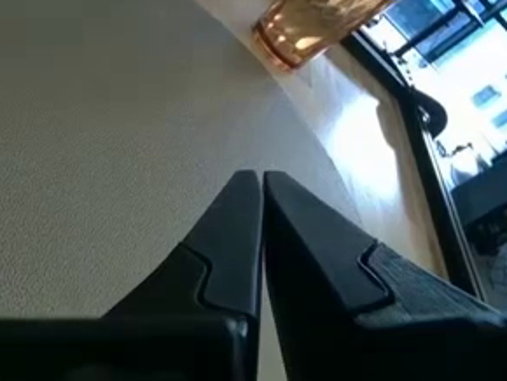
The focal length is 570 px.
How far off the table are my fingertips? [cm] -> 13.2
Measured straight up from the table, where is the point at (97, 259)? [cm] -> 0.0
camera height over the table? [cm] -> 18.6
